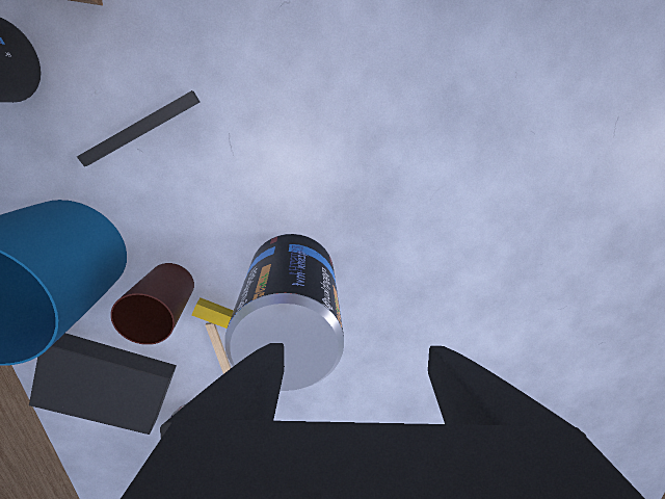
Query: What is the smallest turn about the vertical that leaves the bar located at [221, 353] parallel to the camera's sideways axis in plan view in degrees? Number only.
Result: 81
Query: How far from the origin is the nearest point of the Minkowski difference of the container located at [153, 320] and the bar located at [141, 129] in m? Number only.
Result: 0.093
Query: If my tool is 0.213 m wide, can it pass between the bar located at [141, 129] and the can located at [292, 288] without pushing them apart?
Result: no
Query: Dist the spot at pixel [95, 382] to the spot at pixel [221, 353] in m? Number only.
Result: 0.116
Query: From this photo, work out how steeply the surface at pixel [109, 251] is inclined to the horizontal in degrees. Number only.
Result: 87
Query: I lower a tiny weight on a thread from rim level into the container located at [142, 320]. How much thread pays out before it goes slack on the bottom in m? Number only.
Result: 0.055
